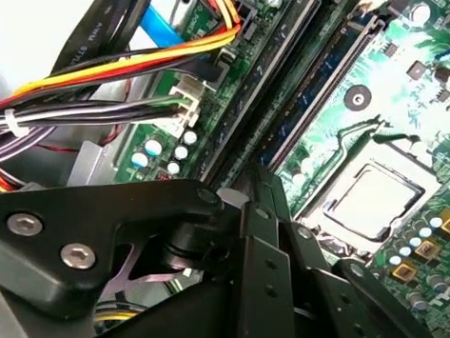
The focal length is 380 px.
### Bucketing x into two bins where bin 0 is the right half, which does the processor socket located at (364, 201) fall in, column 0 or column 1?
column 0

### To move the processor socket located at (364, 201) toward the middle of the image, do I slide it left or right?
left

